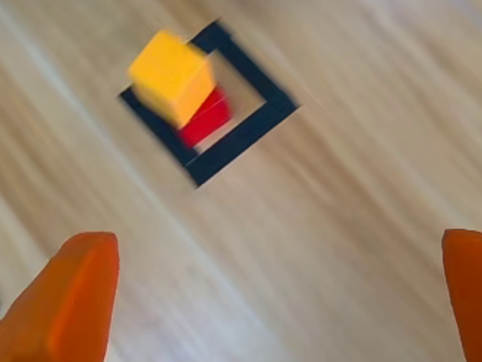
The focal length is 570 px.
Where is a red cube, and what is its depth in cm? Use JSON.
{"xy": [209, 119], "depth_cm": 41.6}
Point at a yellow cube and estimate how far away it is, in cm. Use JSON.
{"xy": [170, 76], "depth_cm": 36.4}
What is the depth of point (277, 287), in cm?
41.1
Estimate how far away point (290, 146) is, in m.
0.434
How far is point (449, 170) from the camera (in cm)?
42.3
